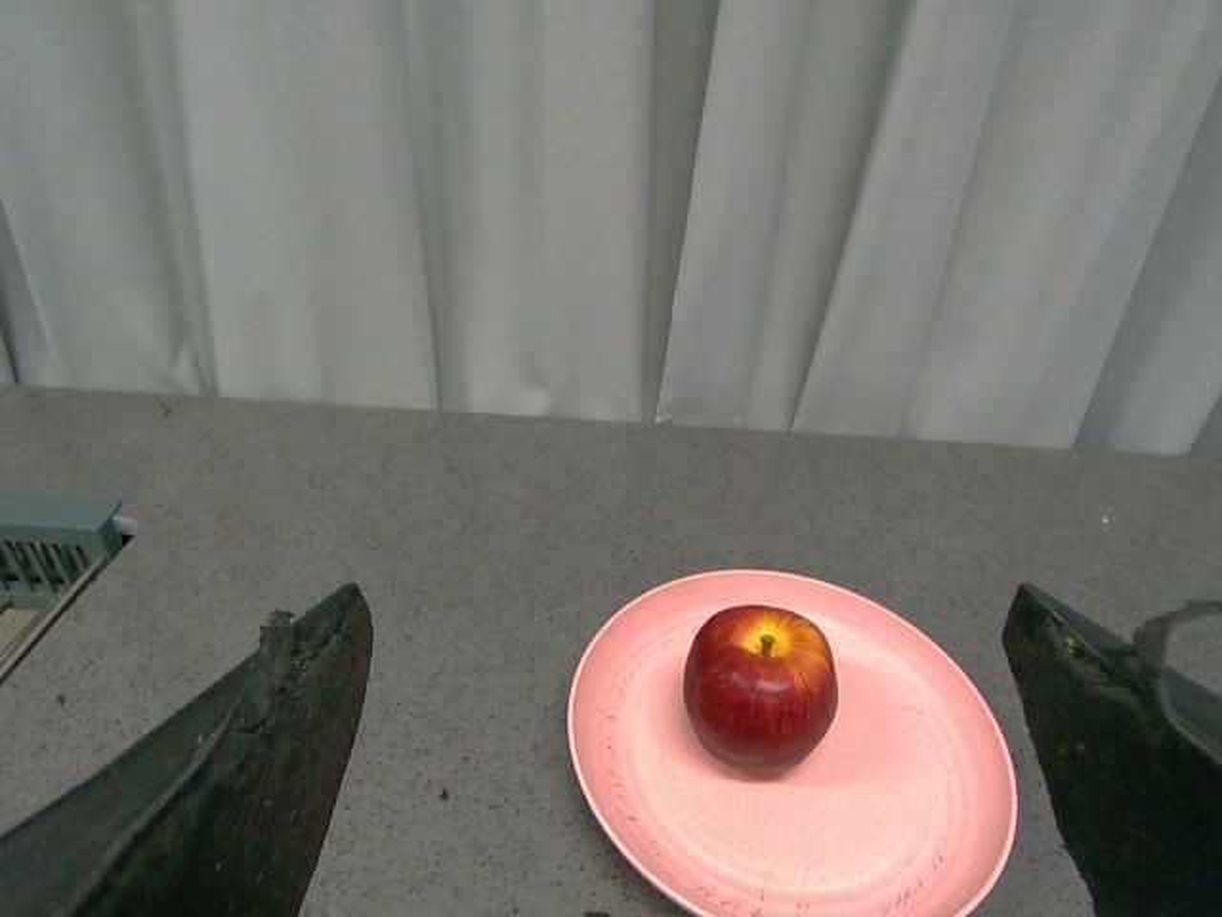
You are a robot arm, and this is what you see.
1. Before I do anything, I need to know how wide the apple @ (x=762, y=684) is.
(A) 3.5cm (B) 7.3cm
B
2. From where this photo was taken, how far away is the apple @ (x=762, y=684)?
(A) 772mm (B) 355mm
B
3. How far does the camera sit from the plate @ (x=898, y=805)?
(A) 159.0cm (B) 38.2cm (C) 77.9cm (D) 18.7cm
B
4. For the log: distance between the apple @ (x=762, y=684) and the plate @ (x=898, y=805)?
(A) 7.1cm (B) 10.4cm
B
